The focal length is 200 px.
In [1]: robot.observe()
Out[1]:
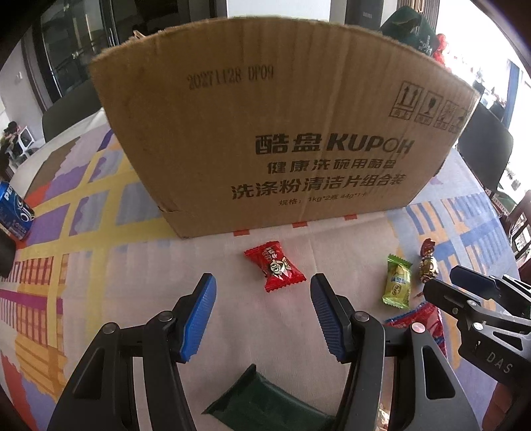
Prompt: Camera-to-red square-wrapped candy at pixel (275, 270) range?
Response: Depth: 138 mm.

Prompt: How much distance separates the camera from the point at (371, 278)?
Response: It's 147 mm away.

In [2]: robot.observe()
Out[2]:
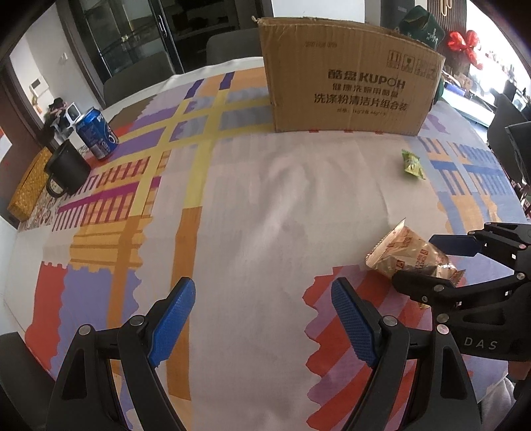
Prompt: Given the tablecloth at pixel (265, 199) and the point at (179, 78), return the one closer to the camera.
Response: The tablecloth at pixel (265, 199) is closer to the camera.

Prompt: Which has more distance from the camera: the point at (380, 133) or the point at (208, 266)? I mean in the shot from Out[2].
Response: The point at (380, 133), by depth.

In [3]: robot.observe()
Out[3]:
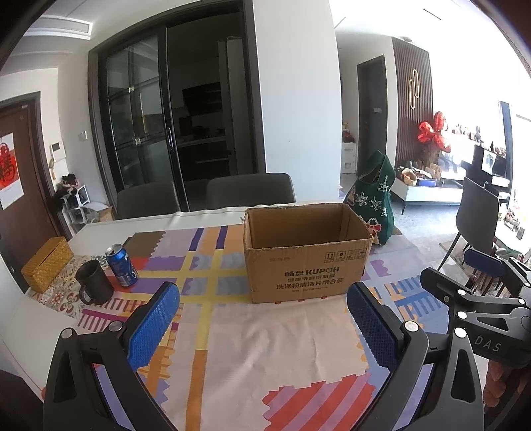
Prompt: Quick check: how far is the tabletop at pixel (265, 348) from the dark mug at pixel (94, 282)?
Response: I'd say 439 mm.

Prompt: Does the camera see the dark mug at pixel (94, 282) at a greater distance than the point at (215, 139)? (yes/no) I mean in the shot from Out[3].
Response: No

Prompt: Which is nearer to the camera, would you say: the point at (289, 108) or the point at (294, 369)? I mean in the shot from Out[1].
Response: The point at (289, 108), I think.

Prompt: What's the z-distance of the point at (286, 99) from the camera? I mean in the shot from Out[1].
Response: It's roughly 73 mm from the lens.

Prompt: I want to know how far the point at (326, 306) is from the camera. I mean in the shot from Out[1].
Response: Around 87 mm.

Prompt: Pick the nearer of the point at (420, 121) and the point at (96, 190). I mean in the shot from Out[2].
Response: The nearer one is the point at (420, 121).

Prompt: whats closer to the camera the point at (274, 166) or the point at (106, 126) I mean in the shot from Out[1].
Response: That would be the point at (274, 166).

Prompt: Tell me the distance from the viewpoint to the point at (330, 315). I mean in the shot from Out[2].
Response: Depth: 145 mm.

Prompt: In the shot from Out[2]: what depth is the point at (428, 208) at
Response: The point at (428, 208) sits about 175 mm away.

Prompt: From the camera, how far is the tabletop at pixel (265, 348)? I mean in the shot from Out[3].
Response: The camera is 317 mm from the tabletop at pixel (265, 348).

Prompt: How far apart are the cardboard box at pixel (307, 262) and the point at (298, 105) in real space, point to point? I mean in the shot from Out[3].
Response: 1324 mm or so.

